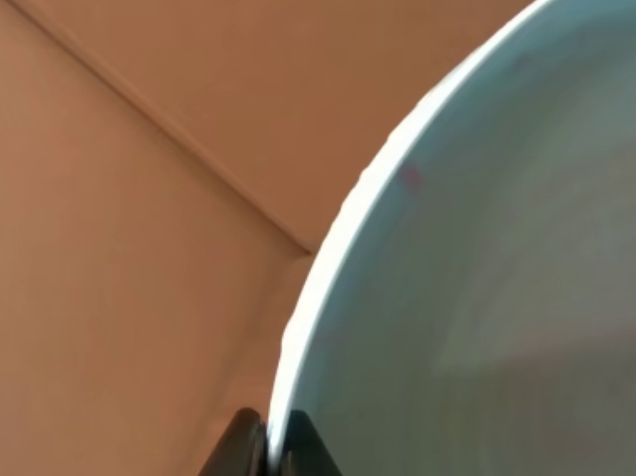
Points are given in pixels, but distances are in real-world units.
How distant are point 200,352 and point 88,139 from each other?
1.131 feet

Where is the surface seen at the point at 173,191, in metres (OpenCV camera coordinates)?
(-0.220, -0.070, 0.811)

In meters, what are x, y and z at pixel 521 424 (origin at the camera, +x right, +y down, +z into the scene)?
(0.042, 0.039, 0.117)

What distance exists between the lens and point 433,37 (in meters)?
0.476

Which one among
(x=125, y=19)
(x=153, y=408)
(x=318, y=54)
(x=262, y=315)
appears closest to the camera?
(x=318, y=54)

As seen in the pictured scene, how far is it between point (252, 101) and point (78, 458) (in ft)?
1.624

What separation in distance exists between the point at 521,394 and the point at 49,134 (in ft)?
2.405

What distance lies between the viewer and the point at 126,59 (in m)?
0.696

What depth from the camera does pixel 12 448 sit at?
60.8 centimetres

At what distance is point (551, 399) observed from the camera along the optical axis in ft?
0.393

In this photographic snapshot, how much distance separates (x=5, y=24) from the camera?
0.693 m

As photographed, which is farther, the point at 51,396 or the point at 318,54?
the point at 51,396

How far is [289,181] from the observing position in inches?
30.01

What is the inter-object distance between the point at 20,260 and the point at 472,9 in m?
0.576

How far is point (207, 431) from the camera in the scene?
76.7 cm

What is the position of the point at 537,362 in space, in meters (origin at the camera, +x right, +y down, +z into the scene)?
(0.045, 0.026, 0.116)

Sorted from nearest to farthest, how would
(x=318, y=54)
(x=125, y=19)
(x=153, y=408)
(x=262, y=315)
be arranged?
1. (x=318, y=54)
2. (x=125, y=19)
3. (x=153, y=408)
4. (x=262, y=315)

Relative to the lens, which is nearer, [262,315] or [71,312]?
[71,312]

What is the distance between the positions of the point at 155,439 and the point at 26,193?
37.1 cm

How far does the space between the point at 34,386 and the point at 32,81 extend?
1.315ft

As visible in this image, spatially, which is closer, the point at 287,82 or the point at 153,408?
the point at 287,82

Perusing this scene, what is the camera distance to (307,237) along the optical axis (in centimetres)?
86.9

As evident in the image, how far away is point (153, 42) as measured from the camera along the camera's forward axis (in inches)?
25.52
